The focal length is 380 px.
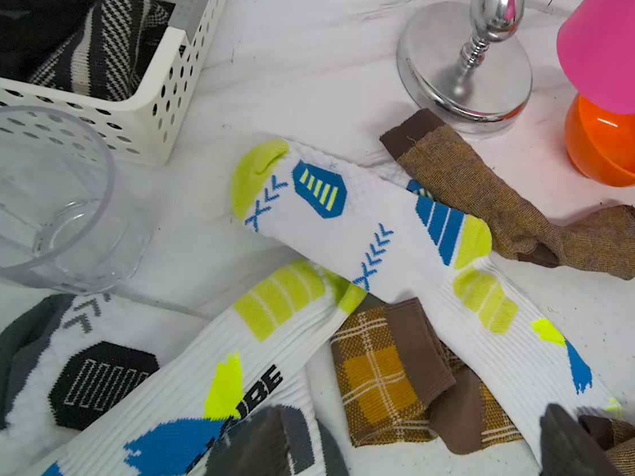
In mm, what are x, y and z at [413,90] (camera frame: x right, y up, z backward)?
(94, 133, -348)

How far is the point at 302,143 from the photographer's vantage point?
0.33m

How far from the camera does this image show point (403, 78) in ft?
1.16

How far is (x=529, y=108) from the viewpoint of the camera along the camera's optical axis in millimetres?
368

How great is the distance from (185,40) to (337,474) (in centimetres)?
26.8

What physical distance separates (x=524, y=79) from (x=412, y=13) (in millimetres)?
139

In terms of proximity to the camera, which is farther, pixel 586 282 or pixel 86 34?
pixel 586 282

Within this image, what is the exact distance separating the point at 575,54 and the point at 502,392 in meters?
0.22

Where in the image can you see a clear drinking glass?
[5, 199]

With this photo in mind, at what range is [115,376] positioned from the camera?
0.855 feet

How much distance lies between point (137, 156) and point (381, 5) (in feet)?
0.91

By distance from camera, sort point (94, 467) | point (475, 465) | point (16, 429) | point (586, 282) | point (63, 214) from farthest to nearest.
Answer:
point (586, 282) > point (63, 214) > point (475, 465) > point (16, 429) > point (94, 467)

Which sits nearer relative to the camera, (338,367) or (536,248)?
(338,367)

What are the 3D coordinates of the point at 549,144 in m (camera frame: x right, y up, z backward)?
(0.244, 0.092, -0.356)

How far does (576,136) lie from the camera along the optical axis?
310mm

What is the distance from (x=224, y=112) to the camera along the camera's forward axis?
332mm

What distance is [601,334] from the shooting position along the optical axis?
0.987 feet

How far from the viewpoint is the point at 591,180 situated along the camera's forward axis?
13.69 inches
